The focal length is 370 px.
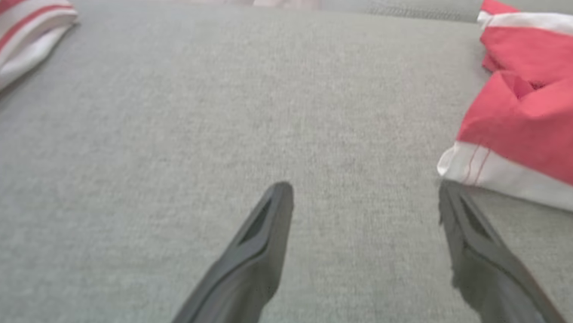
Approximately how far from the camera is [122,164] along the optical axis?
18.5 cm

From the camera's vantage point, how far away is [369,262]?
0.465 ft

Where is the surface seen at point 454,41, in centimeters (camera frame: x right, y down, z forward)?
(14.4, -10.5, 29.8)

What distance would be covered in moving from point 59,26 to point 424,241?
0.295 meters

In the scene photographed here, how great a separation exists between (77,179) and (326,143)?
0.369 ft

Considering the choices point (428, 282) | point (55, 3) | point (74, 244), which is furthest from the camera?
point (55, 3)

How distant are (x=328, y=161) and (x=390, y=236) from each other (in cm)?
5.0

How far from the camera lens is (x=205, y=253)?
0.149m

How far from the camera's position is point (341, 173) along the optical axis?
0.176m

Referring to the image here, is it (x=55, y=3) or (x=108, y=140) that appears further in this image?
(x=55, y=3)

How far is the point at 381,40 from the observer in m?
0.296

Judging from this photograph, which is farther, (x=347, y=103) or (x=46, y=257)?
(x=347, y=103)

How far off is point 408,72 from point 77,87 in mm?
203

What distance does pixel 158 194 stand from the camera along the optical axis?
0.171 metres

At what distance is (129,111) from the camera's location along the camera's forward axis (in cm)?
21.7

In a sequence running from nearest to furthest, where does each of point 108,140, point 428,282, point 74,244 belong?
point 428,282 < point 74,244 < point 108,140

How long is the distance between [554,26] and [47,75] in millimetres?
312

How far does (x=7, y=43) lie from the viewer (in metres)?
0.242

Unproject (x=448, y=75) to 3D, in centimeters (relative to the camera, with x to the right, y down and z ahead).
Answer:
(11.4, -6.1, 24.4)

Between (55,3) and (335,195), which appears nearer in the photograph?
(335,195)

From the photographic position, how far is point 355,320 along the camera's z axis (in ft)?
0.419

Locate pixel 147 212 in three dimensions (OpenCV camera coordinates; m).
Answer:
(-0.056, 0.021, 0.164)

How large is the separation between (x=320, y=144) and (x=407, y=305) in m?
0.091
